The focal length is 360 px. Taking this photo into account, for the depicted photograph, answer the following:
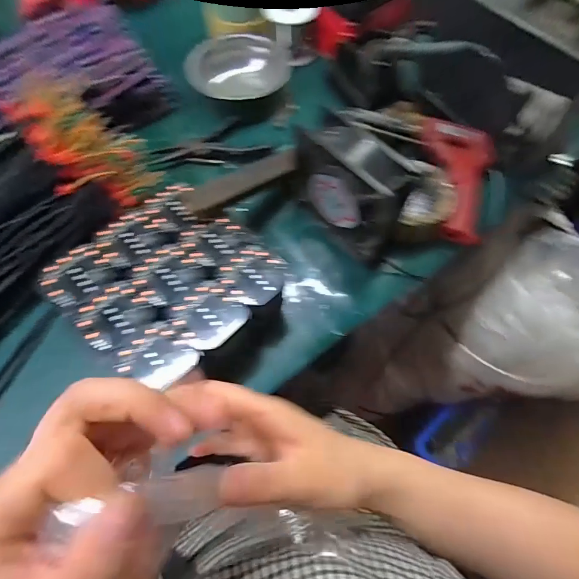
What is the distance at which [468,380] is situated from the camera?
2.129ft

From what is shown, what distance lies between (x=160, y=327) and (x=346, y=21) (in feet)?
1.506

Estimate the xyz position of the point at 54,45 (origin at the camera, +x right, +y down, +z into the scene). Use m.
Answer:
(-0.295, -0.306, 0.454)

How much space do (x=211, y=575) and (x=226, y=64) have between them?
552 millimetres

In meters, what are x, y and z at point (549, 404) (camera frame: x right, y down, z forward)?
(0.630, 0.277, 0.876)

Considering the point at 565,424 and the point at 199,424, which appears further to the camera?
the point at 565,424

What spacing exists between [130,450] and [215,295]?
16.8 centimetres

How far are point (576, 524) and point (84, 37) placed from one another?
70.2 centimetres

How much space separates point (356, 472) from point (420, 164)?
32.6cm

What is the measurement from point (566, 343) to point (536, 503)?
1.101ft

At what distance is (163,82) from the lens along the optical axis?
48.8 cm

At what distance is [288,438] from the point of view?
20.7 centimetres

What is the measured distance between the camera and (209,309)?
30.8 cm

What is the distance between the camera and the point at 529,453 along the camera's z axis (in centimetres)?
89.6

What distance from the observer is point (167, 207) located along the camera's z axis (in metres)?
0.354

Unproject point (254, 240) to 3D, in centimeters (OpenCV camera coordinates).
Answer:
(-3.4, -4.7, 34.8)

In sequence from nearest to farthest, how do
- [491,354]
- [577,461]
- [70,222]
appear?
[70,222] < [491,354] < [577,461]

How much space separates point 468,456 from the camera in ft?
3.138

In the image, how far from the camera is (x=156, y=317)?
0.305m

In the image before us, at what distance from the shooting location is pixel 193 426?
13.6cm

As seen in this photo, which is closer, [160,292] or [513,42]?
[160,292]

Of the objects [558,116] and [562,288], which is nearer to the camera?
[558,116]

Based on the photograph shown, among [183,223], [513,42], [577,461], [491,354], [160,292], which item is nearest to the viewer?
[160,292]
